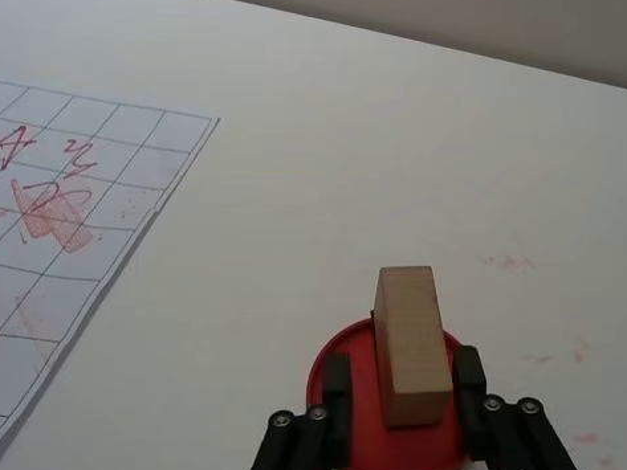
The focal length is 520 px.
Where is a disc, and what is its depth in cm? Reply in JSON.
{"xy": [390, 448], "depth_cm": 16.4}
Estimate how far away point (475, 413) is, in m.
0.154
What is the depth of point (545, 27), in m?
0.344
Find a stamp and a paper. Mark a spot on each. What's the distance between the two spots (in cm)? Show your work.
Stamp: at (406, 334), depth ≈ 16.5 cm
Paper: at (45, 301), depth ≈ 21.1 cm
Difference across the image ≈ 14.5 cm
Depth difference = 21.1 − 16.5 = 4.6 cm
Straight-line distance = √(difference across the image² + depth difference²) = √(14.5² + 4.6²) = 15.2 cm
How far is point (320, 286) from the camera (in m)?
0.229
